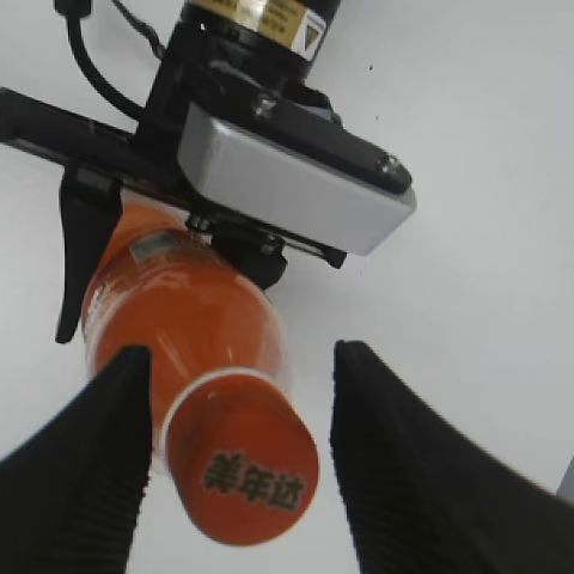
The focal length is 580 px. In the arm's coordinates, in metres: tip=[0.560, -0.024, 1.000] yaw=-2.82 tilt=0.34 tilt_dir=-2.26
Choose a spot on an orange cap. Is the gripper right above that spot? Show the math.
Orange cap: at (244, 472)
Spot straight below the gripper: (246, 389)
Error right in the picture ≈ -0.007 m
Error up in the picture ≈ -0.006 m
Picture right, in the arm's axes = (cos(yaw), sin(yaw)) = (cos(-2.82), sin(-2.82)) = (-0.949, -0.316)
Picture up, in the arm's axes = (-sin(yaw), cos(yaw)) = (0.316, -0.949)
Move = error right · picture right + error up · picture up = -0.007 · (-0.949, -0.316) + (-0.006) · (0.316, -0.949) = (0.005, 0.008) m
Target = tip + move = (0.560, -0.024) + (0.005, 0.008) = (0.565, -0.016) m
Distance to move = √(0.005² + 0.008²) = 0.009 m
Lined up (within 0.02 m)? 0.009 < 0.02, so yes
